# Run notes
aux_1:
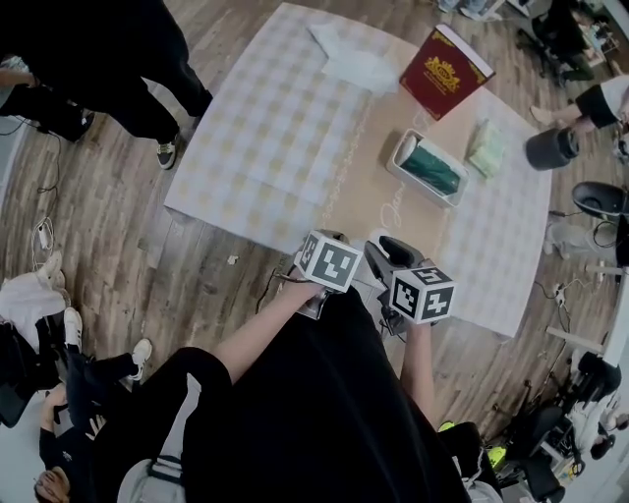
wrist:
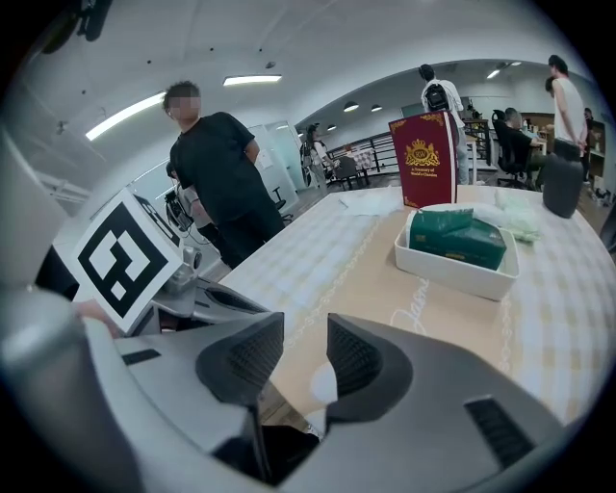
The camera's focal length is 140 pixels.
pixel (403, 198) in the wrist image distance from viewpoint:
43.6cm
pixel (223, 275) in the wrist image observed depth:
229.0cm
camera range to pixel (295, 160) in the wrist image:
400.3cm
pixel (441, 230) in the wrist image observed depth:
18.2cm
